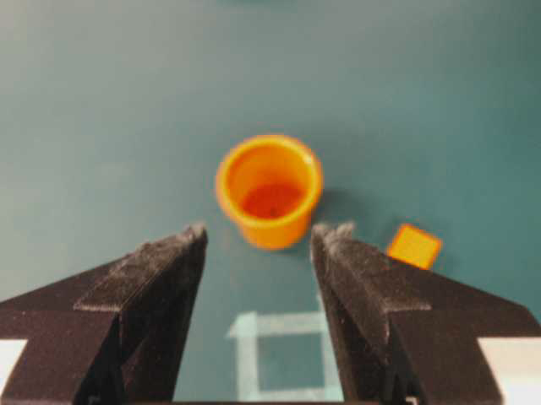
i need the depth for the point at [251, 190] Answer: 33.7 centimeters.
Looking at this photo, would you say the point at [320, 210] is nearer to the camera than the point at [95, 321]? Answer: No.
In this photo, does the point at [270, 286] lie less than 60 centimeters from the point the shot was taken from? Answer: Yes.
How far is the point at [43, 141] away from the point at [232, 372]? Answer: 20.2 centimeters.
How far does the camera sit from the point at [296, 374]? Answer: 32.1 centimeters.
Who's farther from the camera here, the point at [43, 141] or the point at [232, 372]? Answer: The point at [43, 141].
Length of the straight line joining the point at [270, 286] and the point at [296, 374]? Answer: 5.4 centimeters.
